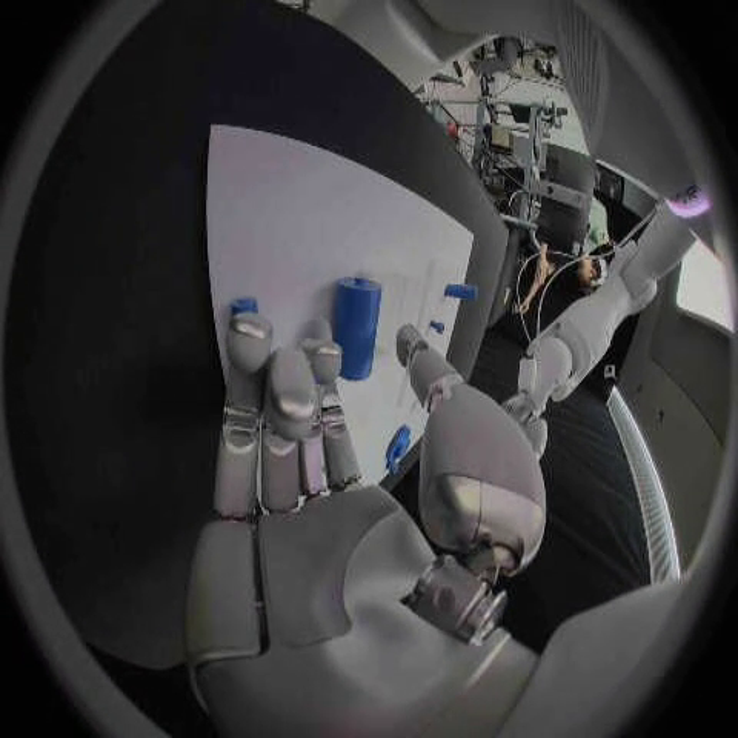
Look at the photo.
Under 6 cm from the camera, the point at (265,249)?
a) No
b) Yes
a

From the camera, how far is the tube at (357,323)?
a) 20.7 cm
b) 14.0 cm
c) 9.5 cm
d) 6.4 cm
b

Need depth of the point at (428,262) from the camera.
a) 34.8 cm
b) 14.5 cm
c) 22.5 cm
c

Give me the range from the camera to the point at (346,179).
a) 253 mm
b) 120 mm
b

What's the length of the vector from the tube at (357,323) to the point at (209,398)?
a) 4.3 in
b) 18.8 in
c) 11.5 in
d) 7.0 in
a

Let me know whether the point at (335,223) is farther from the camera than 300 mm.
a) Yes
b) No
b

